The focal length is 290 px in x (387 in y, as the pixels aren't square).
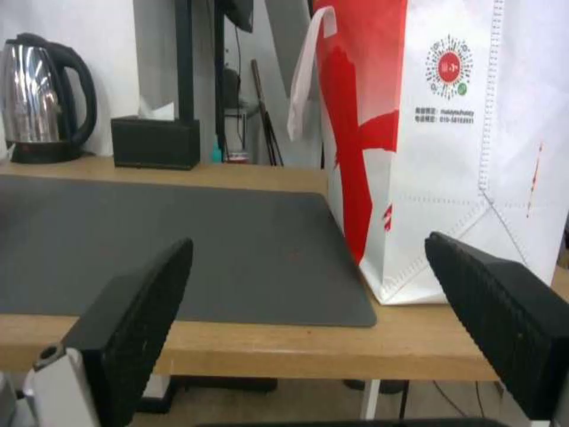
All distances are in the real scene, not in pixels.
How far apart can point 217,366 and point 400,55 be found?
27.2cm

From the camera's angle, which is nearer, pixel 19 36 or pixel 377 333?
pixel 377 333

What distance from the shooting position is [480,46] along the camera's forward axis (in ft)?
0.88

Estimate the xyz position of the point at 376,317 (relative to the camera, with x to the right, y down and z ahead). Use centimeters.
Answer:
(9.4, 7.9, 30.1)

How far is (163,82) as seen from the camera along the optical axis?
95.1 centimetres

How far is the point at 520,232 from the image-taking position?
29.6cm

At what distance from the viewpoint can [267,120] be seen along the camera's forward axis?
9.108 feet

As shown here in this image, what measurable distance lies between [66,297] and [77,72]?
657 mm

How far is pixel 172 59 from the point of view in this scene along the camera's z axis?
39.00 inches

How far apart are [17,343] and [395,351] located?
1.069 feet

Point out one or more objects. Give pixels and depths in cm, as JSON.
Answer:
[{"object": "takeout bag", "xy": [451, 149], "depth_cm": 28.2}]

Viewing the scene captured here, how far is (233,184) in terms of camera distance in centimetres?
70.1

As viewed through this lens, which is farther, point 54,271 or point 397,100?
point 54,271

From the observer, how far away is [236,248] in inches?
16.40

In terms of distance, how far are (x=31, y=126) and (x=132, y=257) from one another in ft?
1.90

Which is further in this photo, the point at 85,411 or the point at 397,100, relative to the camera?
the point at 397,100

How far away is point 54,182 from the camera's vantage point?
61.8 centimetres

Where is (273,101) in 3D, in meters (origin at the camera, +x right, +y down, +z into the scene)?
(-0.114, -0.845, 2.884)
